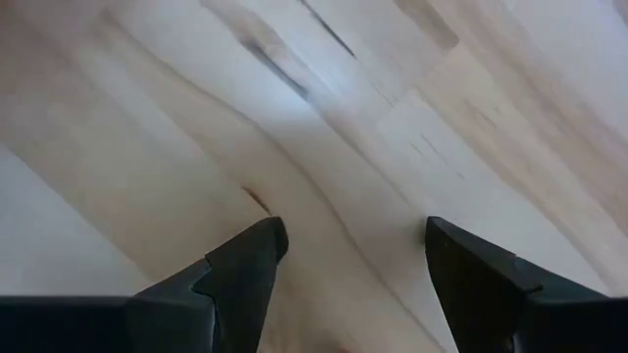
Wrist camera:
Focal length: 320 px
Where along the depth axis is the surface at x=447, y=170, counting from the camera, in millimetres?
111
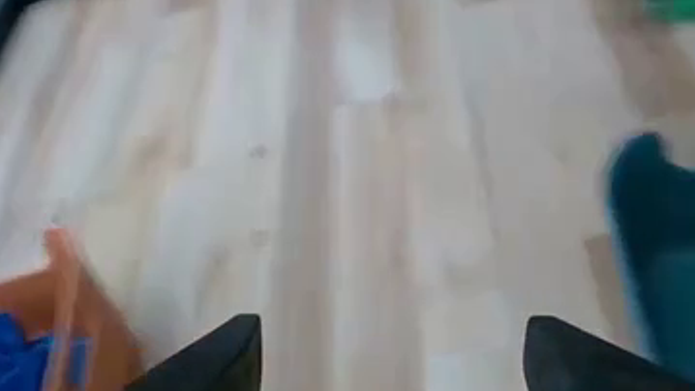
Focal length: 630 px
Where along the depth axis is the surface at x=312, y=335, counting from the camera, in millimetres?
334
